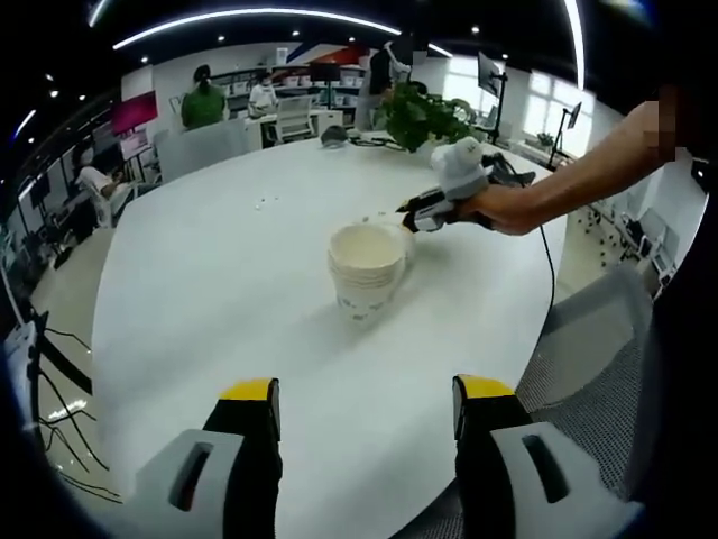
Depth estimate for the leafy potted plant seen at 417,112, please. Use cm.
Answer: About 64 cm from the camera.
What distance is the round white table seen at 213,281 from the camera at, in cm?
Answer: About 32 cm.
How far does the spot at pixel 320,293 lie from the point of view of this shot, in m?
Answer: 0.32 m from the camera.
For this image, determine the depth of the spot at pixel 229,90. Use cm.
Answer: It's roughly 279 cm from the lens.
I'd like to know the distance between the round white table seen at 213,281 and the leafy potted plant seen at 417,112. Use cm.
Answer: Roughly 75 cm.
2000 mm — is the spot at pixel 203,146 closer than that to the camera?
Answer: Yes.
